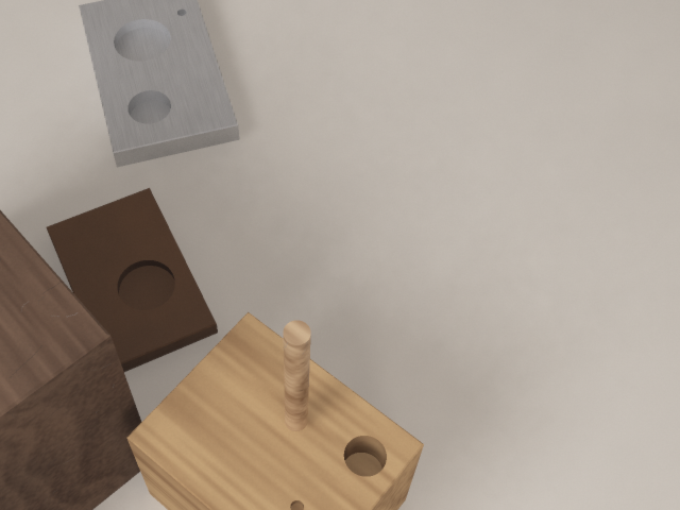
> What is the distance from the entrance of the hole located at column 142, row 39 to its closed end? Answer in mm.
approx. 6 mm
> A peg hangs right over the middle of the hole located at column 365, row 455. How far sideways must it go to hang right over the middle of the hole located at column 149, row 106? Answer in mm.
approx. 207 mm
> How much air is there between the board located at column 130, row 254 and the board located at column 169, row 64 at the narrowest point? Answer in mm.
approx. 21 mm
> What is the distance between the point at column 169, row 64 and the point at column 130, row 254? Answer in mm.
approx. 106 mm
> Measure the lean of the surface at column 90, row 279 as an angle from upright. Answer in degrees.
approx. 90°
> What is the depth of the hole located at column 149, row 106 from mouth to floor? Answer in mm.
approx. 7 mm
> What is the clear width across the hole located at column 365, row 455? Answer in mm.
approx. 14 mm
